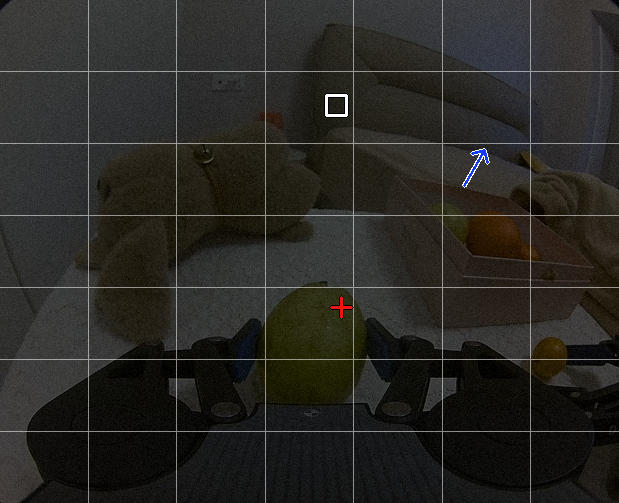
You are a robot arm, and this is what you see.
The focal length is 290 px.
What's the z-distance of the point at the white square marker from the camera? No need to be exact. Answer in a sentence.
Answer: The range from the camera to the point at the white square marker is 1256 millimeters.
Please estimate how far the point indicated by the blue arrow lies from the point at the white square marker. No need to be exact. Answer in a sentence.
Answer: In the real scene, the point indicated by the blue arrow and the point at the white square marker are separated by 1011 millimeters, point to point.
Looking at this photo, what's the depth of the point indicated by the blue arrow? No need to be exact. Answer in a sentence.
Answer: Along the camera's viewing axis, the point indicated by the blue arrow is 1500 millimeters out.
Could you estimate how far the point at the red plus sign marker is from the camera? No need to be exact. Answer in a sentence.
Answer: The camera is separated from the point at the red plus sign marker by 124 millimeters.
